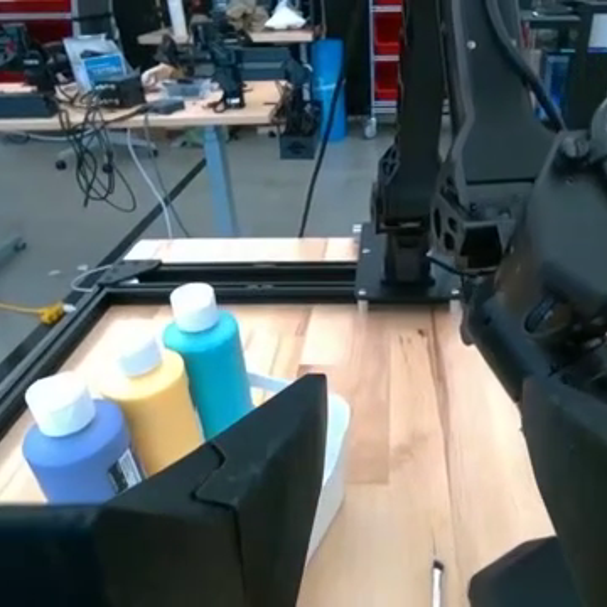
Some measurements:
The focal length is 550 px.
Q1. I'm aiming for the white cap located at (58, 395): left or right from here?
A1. Left, as far as I can tell.

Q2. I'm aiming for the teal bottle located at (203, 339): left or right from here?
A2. Left, as far as I can tell.

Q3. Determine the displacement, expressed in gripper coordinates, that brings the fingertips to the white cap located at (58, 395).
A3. The hand-frame displacement from the fingertips to the white cap located at (58, 395) is 170 mm left, 77 mm down and 141 mm forward.

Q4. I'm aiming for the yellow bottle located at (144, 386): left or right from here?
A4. Left, as far as I can tell.

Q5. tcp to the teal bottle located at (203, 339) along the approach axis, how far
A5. The teal bottle located at (203, 339) is 223 mm ahead.

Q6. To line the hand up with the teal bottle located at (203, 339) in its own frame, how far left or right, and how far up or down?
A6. The alignment correction needed for the teal bottle located at (203, 339) in the tool frame is 123 mm left and 82 mm down.

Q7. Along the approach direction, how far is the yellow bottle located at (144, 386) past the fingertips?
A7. Around 171 mm forward.

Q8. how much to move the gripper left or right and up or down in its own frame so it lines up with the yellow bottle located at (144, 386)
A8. The in-plane displacement from the gripper axis to the yellow bottle located at (144, 386) amounts to 141 mm left and 88 mm down.

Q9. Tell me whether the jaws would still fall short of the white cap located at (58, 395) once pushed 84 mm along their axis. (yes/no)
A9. Yes

